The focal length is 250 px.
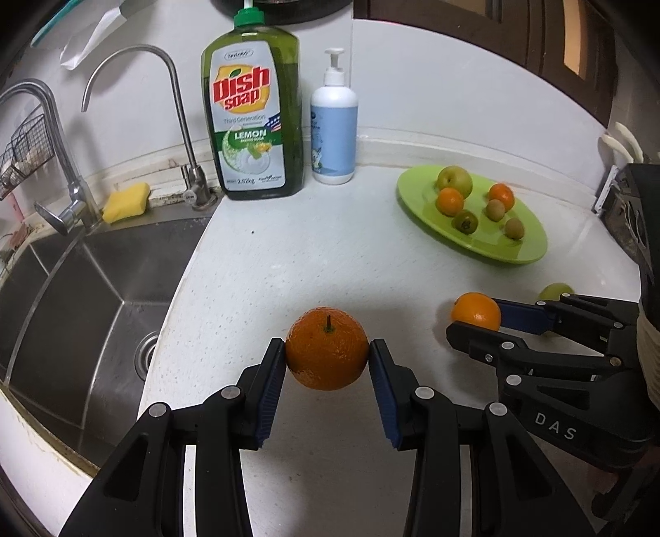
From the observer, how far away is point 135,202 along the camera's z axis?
31.6 cm

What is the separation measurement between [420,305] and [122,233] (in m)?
0.450

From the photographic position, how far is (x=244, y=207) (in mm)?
296

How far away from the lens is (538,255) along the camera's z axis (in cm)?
21.5

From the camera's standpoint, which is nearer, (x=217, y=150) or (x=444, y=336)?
(x=444, y=336)

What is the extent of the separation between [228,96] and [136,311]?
0.472 m

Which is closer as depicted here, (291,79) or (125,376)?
(291,79)

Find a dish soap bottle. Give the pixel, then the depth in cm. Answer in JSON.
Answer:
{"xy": [253, 112], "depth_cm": 21.6}

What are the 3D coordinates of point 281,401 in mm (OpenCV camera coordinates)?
(-29, 76, 146)

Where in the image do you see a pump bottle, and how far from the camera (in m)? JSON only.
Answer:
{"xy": [334, 132], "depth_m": 0.272}

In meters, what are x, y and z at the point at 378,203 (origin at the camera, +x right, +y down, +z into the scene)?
(0.064, -0.097, 0.302)

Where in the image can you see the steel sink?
(83, 289)

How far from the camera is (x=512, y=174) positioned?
1.220ft

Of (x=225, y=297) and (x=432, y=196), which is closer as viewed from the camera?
(x=225, y=297)

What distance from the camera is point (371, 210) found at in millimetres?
289

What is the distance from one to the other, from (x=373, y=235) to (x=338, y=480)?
22.0 centimetres

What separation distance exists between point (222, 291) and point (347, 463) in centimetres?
16.5

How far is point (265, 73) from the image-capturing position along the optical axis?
0.187 m

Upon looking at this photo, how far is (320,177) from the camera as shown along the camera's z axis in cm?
32.5

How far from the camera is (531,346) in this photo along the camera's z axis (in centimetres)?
16.4
